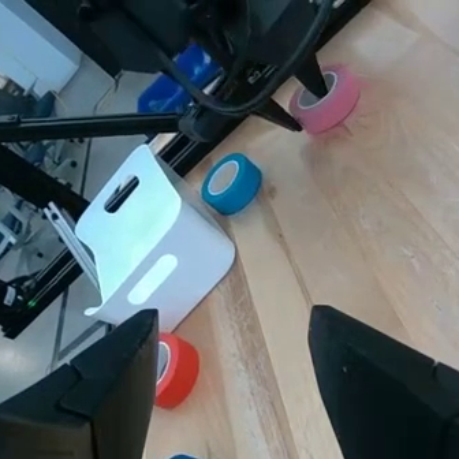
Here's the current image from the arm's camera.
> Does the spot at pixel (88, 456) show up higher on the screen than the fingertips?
No.
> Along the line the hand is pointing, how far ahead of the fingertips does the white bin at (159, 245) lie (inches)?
10 in or so.
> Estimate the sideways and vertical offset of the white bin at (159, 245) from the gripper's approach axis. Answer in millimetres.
It's 37 mm left and 71 mm down.
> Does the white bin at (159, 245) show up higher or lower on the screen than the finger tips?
The white bin at (159, 245) is higher in the photo.
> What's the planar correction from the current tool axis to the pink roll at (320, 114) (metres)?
Move 0.11 m right and 0.03 m up.
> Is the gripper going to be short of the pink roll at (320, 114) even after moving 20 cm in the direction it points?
yes
